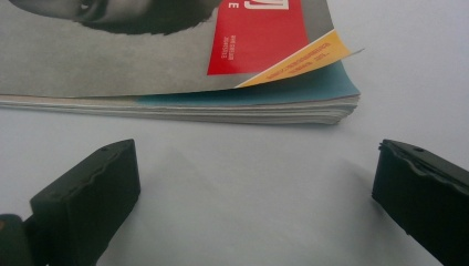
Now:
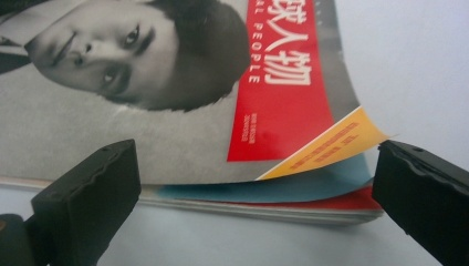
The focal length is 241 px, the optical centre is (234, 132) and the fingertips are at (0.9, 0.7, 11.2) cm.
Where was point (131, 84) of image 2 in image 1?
[108, 12]
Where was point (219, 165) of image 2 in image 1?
[200, 78]
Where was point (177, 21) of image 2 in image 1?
out of view
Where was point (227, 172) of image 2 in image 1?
[207, 83]
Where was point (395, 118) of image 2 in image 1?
[369, 37]
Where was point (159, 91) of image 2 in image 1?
[138, 17]
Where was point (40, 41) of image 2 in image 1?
out of view
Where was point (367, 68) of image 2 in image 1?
out of view
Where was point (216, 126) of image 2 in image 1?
[196, 47]
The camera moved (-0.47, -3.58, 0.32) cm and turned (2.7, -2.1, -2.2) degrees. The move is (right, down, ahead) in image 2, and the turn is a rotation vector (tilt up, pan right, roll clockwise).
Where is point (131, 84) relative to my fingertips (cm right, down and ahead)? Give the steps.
Match in image 1: (108, 12)
Lens distortion: small
Without the rotation = (108, 12) rotated by (-2.7, 2.1, 2.2) degrees = (126, 23)
Disparity in y = 23 - 84 = -61 px
Pixels from centre = 23 - 132 = -109 px
Depth = (focal length * move down - pixels from centre * move ahead) / disparity = (241 * (-3.58) - (-109) * 0.32) / (-61) = (-862.78 - (-34.88)) / (-61) = -827.9 / (-61) = 13.6 cm
Right of the camera = (x - centre x) * depth / focal length = (131 - 234) * 13.6 / 241 = -5.8 cm
Down from the camera = (y - centre y) * depth / focal length = (84 - 132) * 13.6 / 241 = -2.7 cm
From the fingertips = (right, down, depth) - fingertips = (-5.8, -2.7, 13.6) - (0.9, 0.7, 11.2) = (-6.7, -3.4, 2.4) cm
If I closed now, would that point be between the fingertips? no
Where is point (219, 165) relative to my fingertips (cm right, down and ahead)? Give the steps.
Match in image 1: (200, 78)
Lens distortion: small
Without the rotation = (200, 78) rotated by (-2.7, 2.1, 2.2) degrees = (211, 89)
Disparity in y = 89 - 165 = -76 px
Pixels from centre = 89 - 132 = -43 px
Depth = (focal length * move down - pixels from centre * move ahead) / disparity = (241 * (-3.58) - (-43) * 0.32) / (-76) = (-862.78 - (-13.76)) / (-76) = -849.02 / (-76) = 11.2 cm
Right of the camera = (x - centre x) * depth / focal length = (219 - 234) * 11.2 / 241 = -0.7 cm
Down from the camera = (y - centre y) * depth / focal length = (165 - 132) * 11.2 / 241 = 1.5 cm
From the fingertips = (right, down, depth) - fingertips = (-0.7, 1.5, 11.2) - (0.9, 0.7, 11.2) = (-1.6, 0.8, 0.0) cm
If I closed now, would that point be between the fingertips? yes
